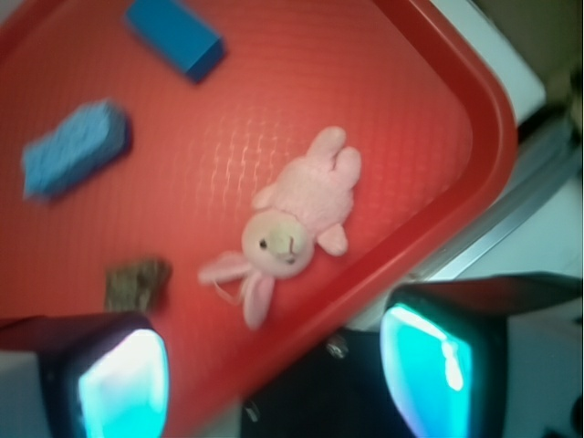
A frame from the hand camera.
how far apart the surface at (x=319, y=308) and the surface at (x=169, y=138)
(in metres) -> 0.130
Find the distance between the surface at (x=169, y=138) and the camera. (in metres) -> 0.177
For the surface at (x=326, y=243) and the surface at (x=553, y=129), whose distance to the camera is larger? -> surface at (x=553, y=129)
Using depth, how far is the surface at (x=94, y=304) from the surface at (x=328, y=293) (metres)? -> 0.139
I'd like the distance from the camera to the surface at (x=94, y=304). (in metres) -> 0.176
Measure the surface at (x=326, y=243) to the surface at (x=553, y=129), straight line. (in metres) -> 0.166
